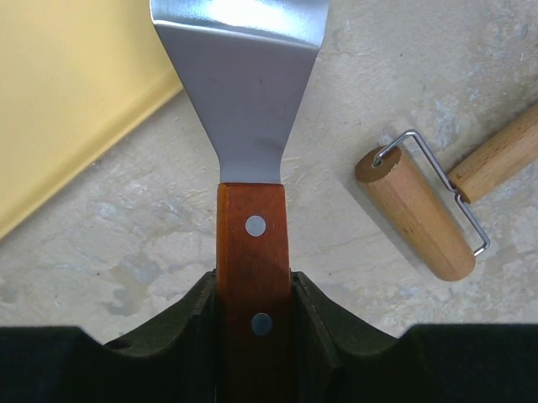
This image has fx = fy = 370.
As the wrist camera sees it, which direction, right or left, brings the gripper toward contact with the wooden roller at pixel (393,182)? Answer: Right
Nudging the wooden roller so it sits nearer the image's vertical centre line means moving it which way, left or right? Answer: Left
Which side edge, right or left, could the yellow tray at pixel (34,77) reach with the shorter sideways trip? Answer: Left
